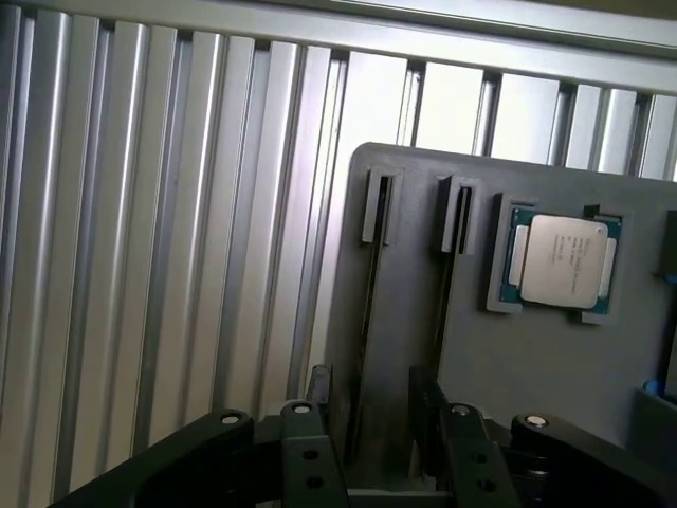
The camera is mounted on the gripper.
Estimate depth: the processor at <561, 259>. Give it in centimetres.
approx. 19.7 cm
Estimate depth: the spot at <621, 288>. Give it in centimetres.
approx. 21.1 cm
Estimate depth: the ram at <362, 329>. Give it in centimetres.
approx. 21.4 cm
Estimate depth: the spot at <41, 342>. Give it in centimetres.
approx. 22.0 cm
